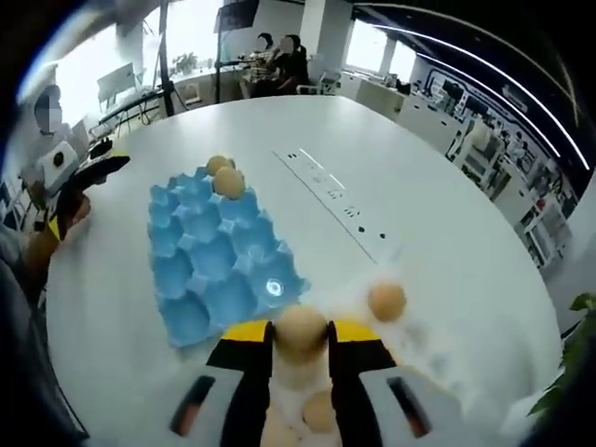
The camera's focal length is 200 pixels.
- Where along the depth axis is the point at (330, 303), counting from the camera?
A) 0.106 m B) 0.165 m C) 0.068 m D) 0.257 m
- B
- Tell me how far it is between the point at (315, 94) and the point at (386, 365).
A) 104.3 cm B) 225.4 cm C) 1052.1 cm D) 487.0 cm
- B
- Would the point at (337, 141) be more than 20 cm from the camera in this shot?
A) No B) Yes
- B
